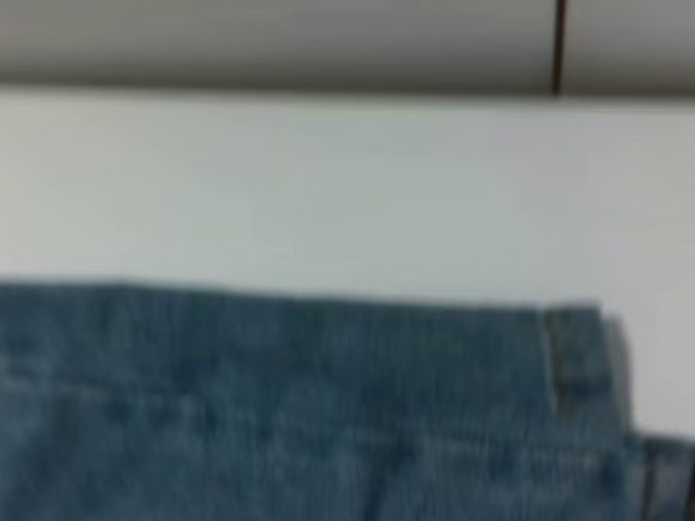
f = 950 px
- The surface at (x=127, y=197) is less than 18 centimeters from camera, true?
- no
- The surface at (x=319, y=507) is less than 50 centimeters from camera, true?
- yes
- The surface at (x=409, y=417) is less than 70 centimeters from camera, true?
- yes
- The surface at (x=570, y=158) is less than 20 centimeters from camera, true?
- no
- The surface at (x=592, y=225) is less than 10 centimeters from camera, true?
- no
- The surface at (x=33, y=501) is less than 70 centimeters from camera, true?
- yes
